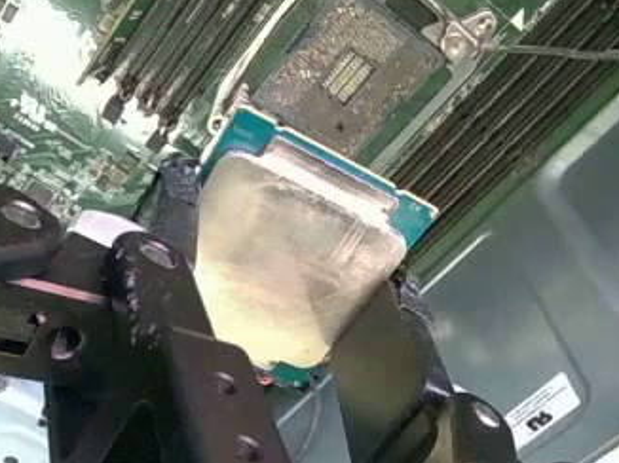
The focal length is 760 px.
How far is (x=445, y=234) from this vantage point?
343 millimetres

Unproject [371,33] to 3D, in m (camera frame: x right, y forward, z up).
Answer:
(0.022, 0.298, 0.074)

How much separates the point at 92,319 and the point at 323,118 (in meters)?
0.217

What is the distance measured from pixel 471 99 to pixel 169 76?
0.120m

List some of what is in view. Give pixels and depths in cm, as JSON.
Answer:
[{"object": "cpu", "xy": [291, 264], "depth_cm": 14.5}]

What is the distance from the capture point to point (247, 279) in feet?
0.476

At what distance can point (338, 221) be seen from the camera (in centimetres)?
14.4

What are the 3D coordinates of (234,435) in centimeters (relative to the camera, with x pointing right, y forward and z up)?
(-0.8, 7.7, -2.1)

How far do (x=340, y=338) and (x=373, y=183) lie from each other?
0.033m

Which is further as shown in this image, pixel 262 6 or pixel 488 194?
pixel 488 194

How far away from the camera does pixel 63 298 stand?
0.342 feet

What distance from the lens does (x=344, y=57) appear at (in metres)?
0.302

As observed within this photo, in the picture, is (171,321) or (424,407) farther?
(424,407)

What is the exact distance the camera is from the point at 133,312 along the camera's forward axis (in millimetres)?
97

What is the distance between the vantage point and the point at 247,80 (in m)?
0.303

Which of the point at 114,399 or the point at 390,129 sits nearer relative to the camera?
the point at 114,399

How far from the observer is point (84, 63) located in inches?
11.68

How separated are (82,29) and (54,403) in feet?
0.696
